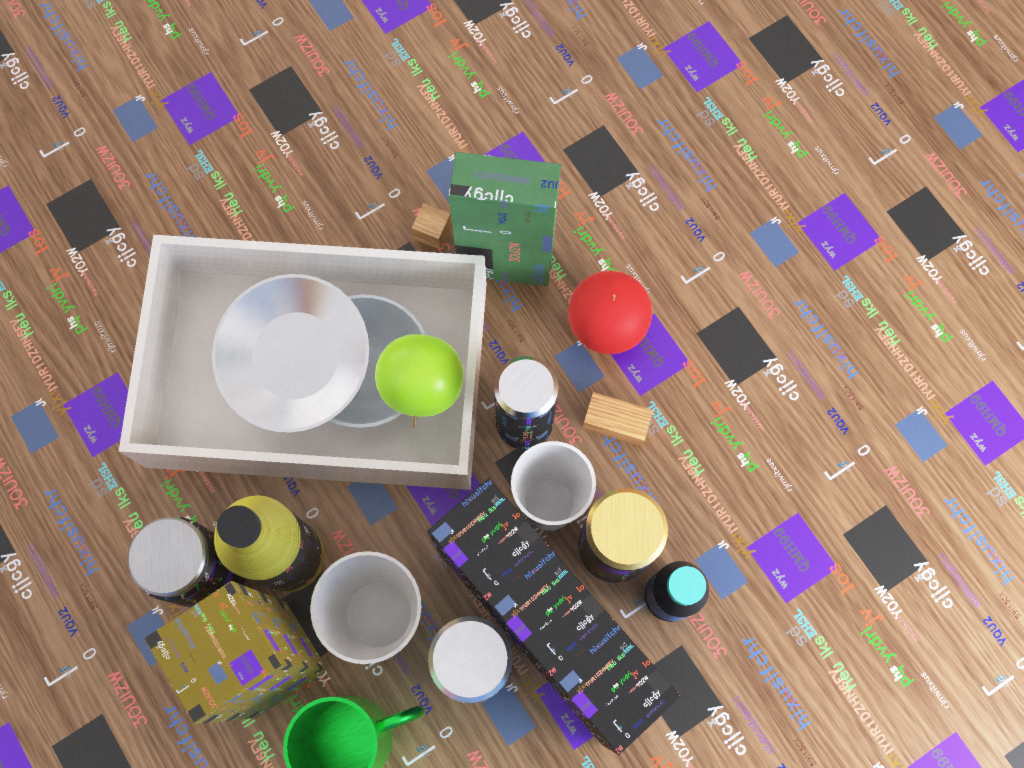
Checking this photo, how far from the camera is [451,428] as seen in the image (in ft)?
3.471

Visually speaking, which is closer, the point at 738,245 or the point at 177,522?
the point at 177,522

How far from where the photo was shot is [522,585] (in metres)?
0.862

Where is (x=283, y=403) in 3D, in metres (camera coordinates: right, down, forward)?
(-0.203, 0.017, 1.013)

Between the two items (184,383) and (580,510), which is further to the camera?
(184,383)

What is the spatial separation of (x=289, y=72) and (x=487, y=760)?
69.4 cm

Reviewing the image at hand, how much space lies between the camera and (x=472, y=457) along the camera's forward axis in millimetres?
1048

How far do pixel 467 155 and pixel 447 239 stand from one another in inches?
7.38

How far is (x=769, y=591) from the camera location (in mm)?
1022

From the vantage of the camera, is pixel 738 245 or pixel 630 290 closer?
pixel 630 290

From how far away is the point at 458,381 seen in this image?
0.970 metres

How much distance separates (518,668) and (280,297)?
0.392 meters

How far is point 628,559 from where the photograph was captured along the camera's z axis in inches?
35.75

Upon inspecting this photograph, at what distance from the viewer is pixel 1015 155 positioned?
1133mm

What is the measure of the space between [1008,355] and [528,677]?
0.542 metres

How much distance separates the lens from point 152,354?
1.026 m

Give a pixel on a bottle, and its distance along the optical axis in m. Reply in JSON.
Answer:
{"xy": [268, 544], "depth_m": 0.868}

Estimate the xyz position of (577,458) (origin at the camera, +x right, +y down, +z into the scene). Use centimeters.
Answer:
(5.5, 6.2, 95.3)
